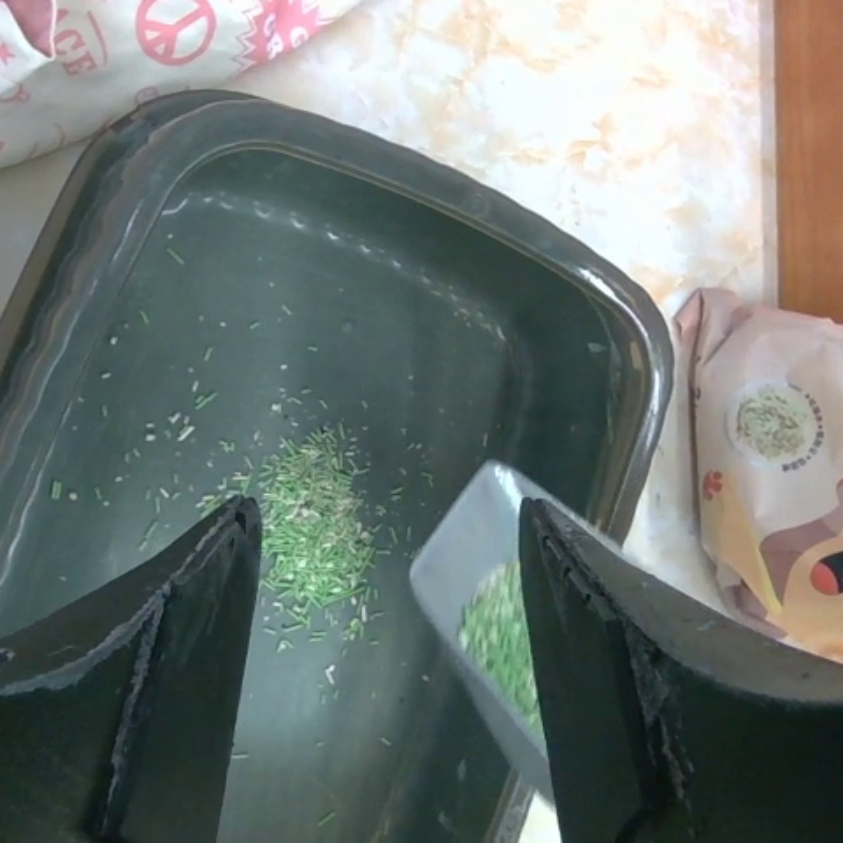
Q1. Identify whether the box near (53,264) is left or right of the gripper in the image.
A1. left

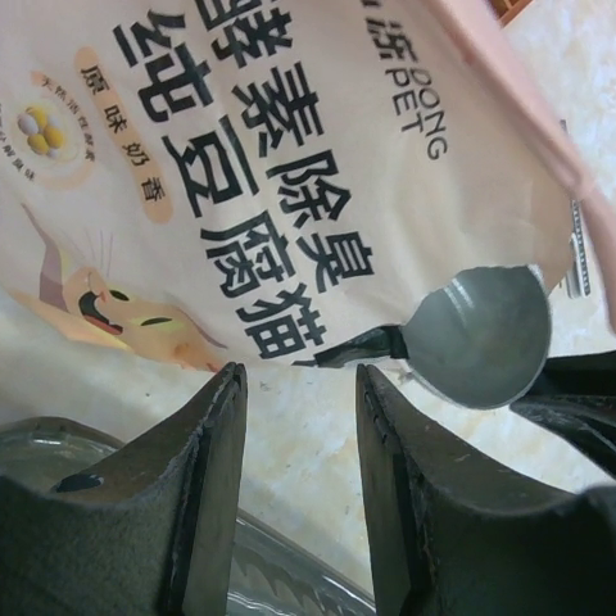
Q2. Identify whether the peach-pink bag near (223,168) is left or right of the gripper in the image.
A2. left

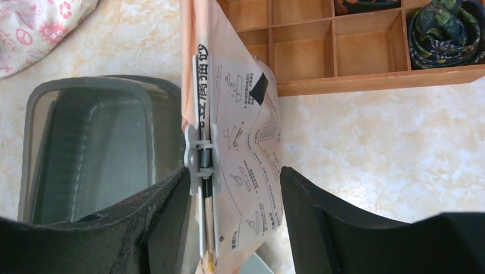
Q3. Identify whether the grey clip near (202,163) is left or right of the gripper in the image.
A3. left

